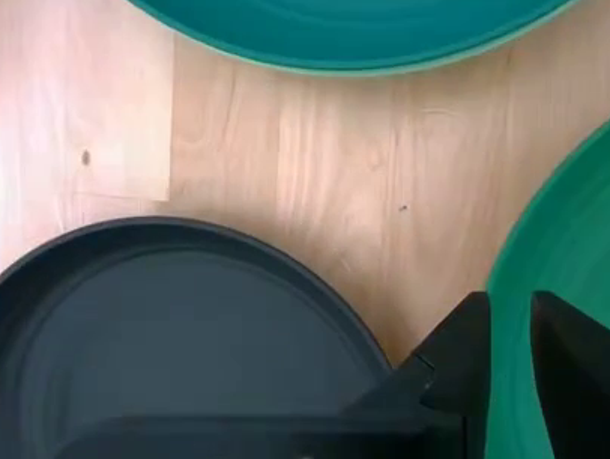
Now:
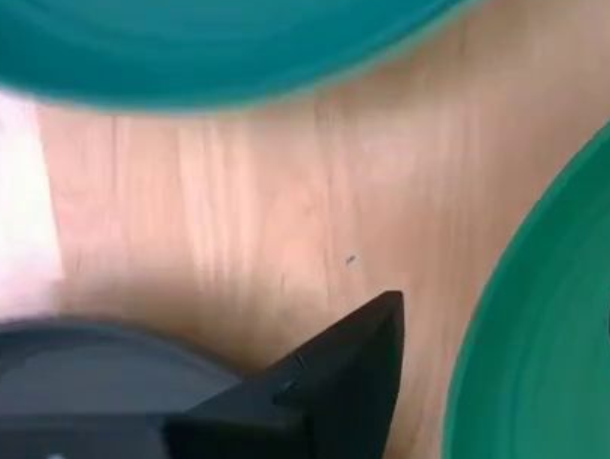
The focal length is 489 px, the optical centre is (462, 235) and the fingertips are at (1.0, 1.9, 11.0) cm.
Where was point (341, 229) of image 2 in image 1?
[399, 185]
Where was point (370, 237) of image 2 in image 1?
[420, 192]
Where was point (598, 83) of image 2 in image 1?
[605, 93]
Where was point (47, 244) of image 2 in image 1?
[160, 169]
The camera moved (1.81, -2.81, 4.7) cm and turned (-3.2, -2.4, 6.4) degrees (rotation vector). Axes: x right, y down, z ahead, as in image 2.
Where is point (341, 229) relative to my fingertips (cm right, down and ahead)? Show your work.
Same point in image 1: (399, 185)
Lens distortion: small
Corrected for the turn = (399, 185) rotated by (3.2, 2.4, -6.4) degrees = (413, 164)
Disparity in x = 413 - 341 = 72 px
Pixels from centre = 413 - 462 = -49 px
Depth = (focal length * move right - pixels from centre * move ahead) / disparity = (489 * 1.81 - (-49) * 4.7) / 72 = (885.09 - (-230.3)) / 72 = 1115.39 / 72 = 15.5 cm
Right of the camera = (x - centre x) * depth / focal length = (341 - 462) * 15.5 / 489 = -3.8 cm
Down from the camera = (y - centre y) * depth / focal length = (229 - 235) * 15.5 / 489 = -0.2 cm
Offset = (right, down, depth) - fingertips = (-3.8, -0.2, 15.5) - (1.0, 1.9, 11.0) = (-4.8, -2.1, 4.5) cm
Between the fingers? no
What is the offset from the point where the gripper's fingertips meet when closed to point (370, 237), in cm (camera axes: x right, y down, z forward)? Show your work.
Same point in image 1: (420, 192)
Lens distortion: small
Corrected for the turn = (420, 192) rotated by (3.2, 2.4, -6.4) degrees = (434, 168)
Disparity in y = 168 - 237 = -69 px
Pixels from centre = 168 - 235 = -67 px
Depth = (focal length * move down - pixels from centre * move ahead) / disparity = (489 * (-2.81) - (-67) * 4.7) / (-69) = (-1374.09 - (-314.9)) / (-69) = -1059.19 / (-69) = 15.4 cm
Right of the camera = (x - centre x) * depth / focal length = (370 - 462) * 15.4 / 489 = -2.9 cm
Down from the camera = (y - centre y) * depth / focal length = (237 - 235) * 15.4 / 489 = 0.1 cm
Offset = (right, down, depth) - fingertips = (-2.9, 0.1, 15.4) - (1.0, 1.9, 11.0) = (-3.9, -1.8, 4.4) cm
Between the fingers? no
